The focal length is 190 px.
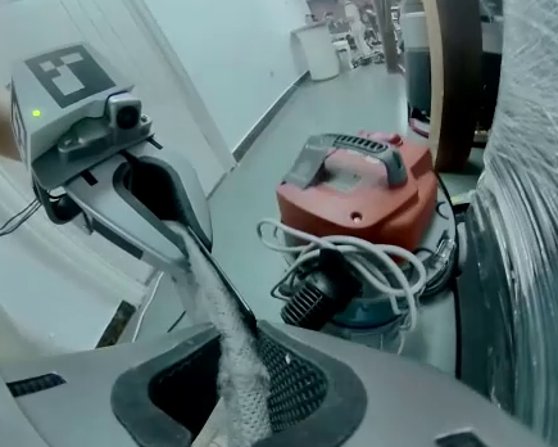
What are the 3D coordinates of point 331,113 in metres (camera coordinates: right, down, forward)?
(0.469, -0.921, 1.536)

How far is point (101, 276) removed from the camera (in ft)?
2.125

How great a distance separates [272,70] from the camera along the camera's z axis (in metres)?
1.818

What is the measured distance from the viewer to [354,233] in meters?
0.217

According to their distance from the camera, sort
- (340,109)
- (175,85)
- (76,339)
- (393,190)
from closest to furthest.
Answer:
(393,190), (76,339), (175,85), (340,109)

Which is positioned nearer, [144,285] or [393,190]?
[393,190]

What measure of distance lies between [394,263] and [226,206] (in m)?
1.001

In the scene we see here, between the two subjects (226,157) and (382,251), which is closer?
(382,251)

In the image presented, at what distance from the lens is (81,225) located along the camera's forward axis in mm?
124

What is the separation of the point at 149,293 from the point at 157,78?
3.779ft

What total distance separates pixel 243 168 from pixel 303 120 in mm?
751

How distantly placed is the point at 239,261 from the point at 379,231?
0.666m

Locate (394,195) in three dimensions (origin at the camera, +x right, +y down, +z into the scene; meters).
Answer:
(0.141, -0.033, 0.225)

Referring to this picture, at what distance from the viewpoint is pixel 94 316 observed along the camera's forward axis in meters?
0.601

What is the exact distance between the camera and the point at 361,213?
22.2 cm

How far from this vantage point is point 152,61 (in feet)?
2.278

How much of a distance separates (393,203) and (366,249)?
6.6 cm

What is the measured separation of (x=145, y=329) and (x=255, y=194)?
2.981 feet

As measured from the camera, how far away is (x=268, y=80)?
1755 mm

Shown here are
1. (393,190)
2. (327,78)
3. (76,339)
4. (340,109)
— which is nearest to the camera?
(393,190)

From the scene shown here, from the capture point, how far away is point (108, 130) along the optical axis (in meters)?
0.094

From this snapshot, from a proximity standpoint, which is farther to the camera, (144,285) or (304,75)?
(304,75)

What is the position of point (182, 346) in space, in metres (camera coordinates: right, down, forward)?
(-0.043, 0.058, 0.073)
